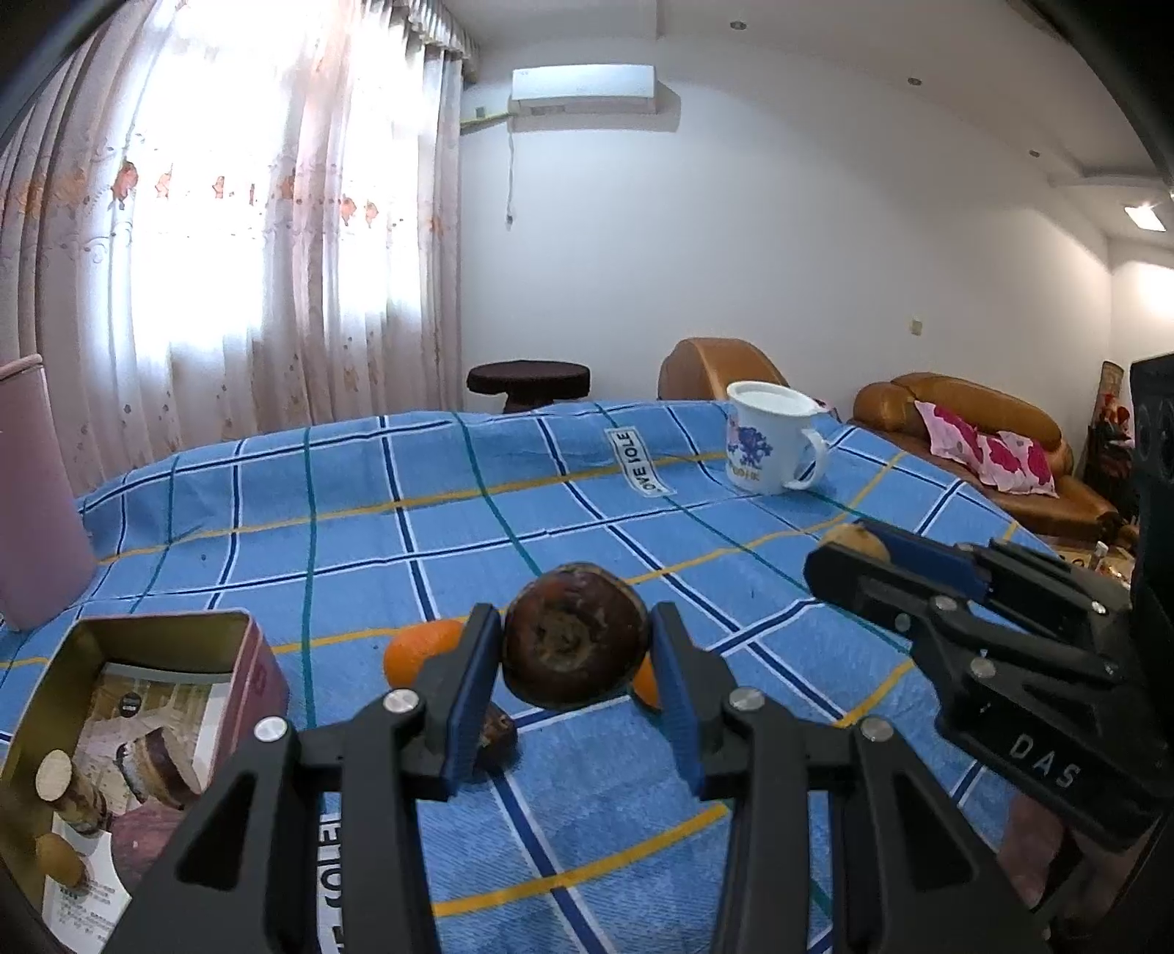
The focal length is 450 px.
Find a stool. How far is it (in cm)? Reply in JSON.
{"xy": [529, 381], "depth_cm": 197.6}
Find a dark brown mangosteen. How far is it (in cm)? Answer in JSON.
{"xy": [574, 635], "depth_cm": 10.8}
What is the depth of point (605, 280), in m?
2.248
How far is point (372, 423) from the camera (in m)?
0.395
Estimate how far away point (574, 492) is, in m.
0.404
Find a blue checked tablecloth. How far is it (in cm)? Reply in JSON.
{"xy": [441, 514], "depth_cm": 35.9}
